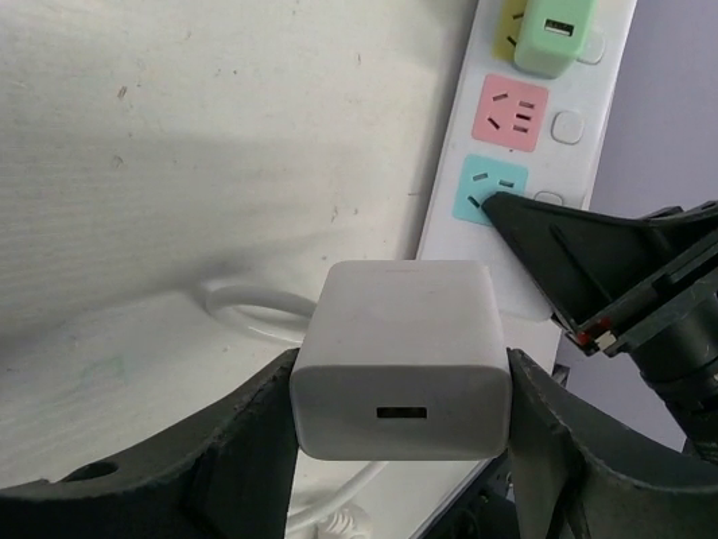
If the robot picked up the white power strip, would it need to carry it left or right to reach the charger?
left

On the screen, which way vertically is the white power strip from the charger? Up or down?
up

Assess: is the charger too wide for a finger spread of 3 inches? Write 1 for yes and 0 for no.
0

